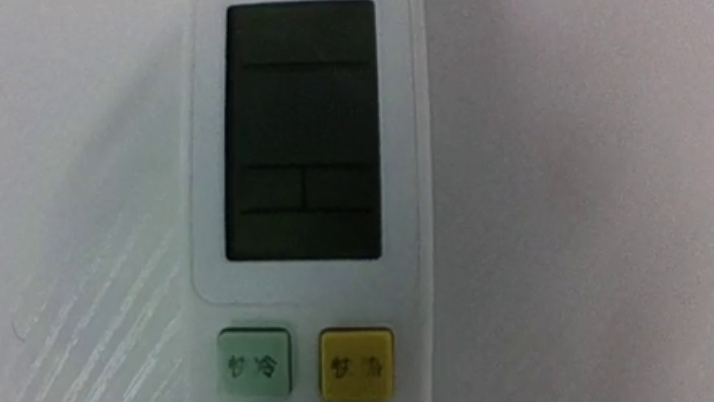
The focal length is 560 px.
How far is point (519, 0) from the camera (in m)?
0.09
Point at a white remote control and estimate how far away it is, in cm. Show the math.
Position in the image: (309, 126)
Edges: (189, 314), (432, 310)
Span in the image = sqrt((432 - 189)^2 + (314 - 310)^2) = 243 px
True span: about 3.2 cm
Depth = focal length * true span / span in the image = 560 * 3.2 / 243 = 7.4 cm
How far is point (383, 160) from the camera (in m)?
0.07
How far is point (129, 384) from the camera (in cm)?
10.0
